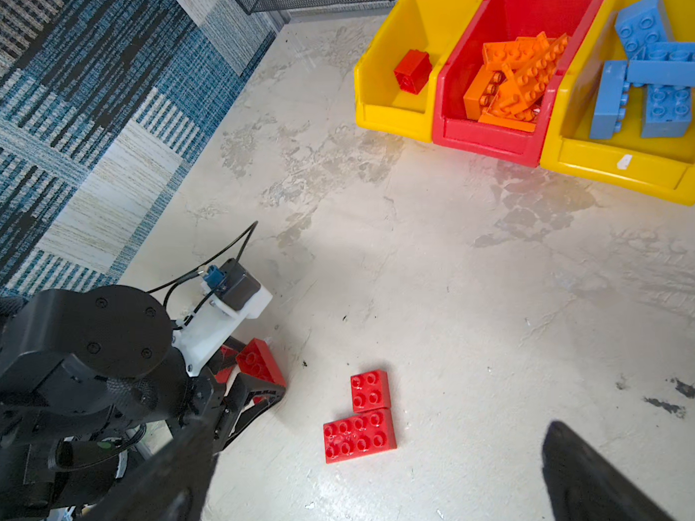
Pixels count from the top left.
### Is a right pan the correct fix for the red bin seen at (528, 5) being off-centre?
yes

### Assuming grippers parked at each side edge of the image and the closer one picks things up, will the left gripper pick up the red bin seen at (528, 5)?
no

